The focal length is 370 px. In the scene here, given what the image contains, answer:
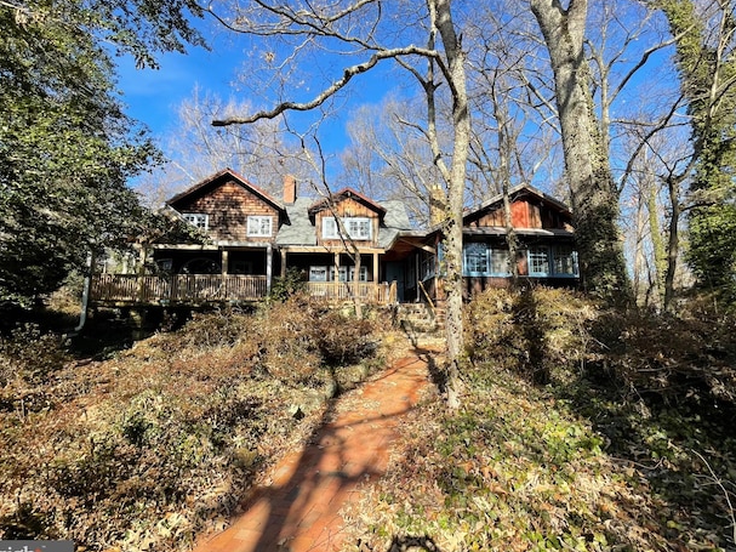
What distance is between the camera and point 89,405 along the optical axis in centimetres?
596

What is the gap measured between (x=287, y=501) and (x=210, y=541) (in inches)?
32.2

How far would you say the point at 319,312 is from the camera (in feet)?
30.5

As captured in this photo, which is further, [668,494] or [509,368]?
[509,368]

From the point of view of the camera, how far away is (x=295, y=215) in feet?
65.3

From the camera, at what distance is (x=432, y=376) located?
7.79m

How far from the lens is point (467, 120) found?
680 cm

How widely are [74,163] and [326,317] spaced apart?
19.7 feet

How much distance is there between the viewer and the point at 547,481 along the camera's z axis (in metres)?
3.84

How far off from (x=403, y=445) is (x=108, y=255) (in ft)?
44.0

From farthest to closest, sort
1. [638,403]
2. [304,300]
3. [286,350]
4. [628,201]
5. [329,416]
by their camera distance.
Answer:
1. [628,201]
2. [304,300]
3. [286,350]
4. [329,416]
5. [638,403]

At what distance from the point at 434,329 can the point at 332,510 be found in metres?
8.96

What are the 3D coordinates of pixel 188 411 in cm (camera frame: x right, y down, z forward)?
(-252, 191, 517)

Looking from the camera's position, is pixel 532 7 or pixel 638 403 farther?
pixel 532 7

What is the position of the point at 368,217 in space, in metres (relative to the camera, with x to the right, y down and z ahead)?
(0.00, -2.87, 18.32)

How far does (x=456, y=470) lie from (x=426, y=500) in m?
0.51

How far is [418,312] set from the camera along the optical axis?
14370 mm

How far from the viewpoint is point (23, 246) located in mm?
8238

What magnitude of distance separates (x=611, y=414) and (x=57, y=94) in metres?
13.5

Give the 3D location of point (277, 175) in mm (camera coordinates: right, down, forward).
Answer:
(-6678, -7380, 27251)

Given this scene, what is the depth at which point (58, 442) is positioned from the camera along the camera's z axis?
4680 mm

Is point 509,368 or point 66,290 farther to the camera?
point 66,290

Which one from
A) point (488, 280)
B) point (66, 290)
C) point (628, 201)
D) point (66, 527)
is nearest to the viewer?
point (66, 527)
